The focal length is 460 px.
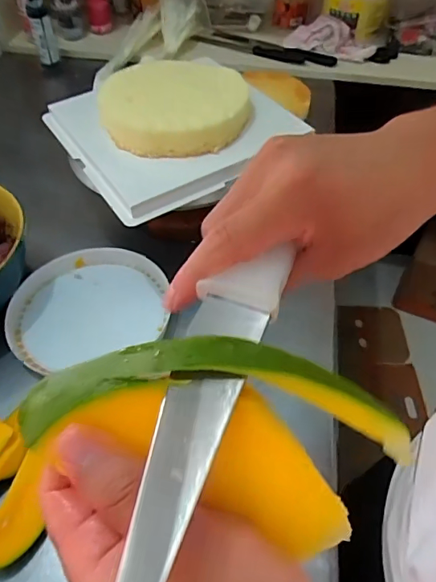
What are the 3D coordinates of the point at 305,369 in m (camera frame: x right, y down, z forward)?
(0.030, 0.027, 0.160)

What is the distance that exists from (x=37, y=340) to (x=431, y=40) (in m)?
1.059

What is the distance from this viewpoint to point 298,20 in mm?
1146

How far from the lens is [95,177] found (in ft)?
1.871

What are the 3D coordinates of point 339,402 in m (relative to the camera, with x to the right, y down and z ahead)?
(0.041, 0.038, 0.157)

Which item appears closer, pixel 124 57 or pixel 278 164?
pixel 278 164

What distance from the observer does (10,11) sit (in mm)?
1016

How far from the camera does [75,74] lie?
107.2 centimetres

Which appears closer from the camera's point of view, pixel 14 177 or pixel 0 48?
pixel 14 177

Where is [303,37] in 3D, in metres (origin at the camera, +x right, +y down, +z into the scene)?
(0.195, -0.578, 1.072)

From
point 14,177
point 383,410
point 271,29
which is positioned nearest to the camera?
point 383,410

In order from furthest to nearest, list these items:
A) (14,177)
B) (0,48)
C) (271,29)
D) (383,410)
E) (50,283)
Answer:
(271,29), (0,48), (14,177), (50,283), (383,410)

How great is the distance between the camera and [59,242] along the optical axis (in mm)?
682

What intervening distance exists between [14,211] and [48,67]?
0.586 metres

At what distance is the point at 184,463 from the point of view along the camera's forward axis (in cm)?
13.9

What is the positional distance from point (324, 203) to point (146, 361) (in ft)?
0.331

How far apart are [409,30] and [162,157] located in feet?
2.732

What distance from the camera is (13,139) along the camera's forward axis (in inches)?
37.73

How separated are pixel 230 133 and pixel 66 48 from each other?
2.217 ft

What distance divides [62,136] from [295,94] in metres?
0.516

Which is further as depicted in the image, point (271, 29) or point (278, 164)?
point (271, 29)

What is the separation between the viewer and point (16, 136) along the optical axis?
0.969 meters

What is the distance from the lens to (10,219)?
0.627 metres
